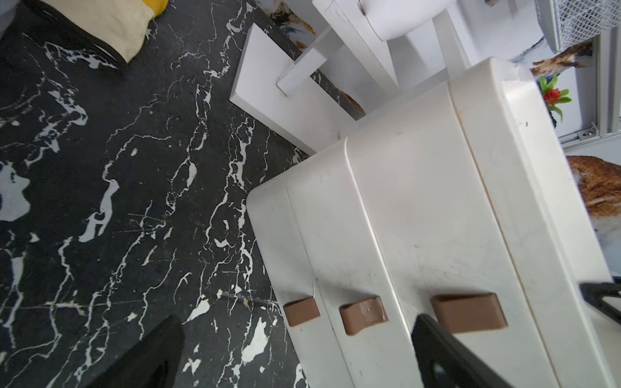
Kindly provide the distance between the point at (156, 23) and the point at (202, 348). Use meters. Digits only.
0.333

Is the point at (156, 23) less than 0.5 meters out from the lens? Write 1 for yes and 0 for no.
1

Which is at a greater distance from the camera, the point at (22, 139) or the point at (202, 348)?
point at (202, 348)

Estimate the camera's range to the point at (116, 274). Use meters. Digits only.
0.184

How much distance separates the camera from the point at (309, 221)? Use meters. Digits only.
0.232

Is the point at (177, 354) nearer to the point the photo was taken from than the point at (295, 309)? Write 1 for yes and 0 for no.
1

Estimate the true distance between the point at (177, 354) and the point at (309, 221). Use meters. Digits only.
0.154

